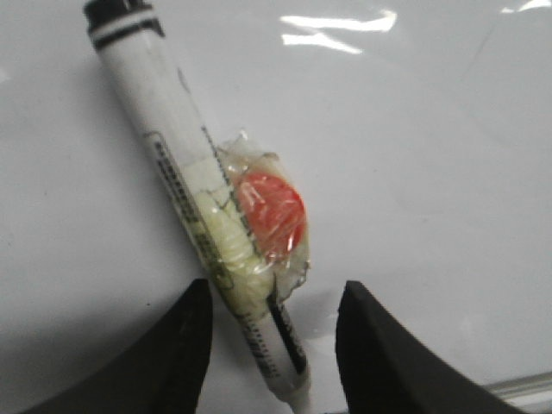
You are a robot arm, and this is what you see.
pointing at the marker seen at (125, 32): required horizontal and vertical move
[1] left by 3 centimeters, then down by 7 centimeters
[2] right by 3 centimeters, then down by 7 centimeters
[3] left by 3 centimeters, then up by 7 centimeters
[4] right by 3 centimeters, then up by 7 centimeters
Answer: [3]
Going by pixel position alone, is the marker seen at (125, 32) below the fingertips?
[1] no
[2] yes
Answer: [1]
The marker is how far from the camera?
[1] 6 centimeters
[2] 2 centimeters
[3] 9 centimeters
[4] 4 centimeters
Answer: [3]
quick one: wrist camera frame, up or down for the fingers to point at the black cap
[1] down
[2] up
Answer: [2]
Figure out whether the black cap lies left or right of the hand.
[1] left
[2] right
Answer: [1]
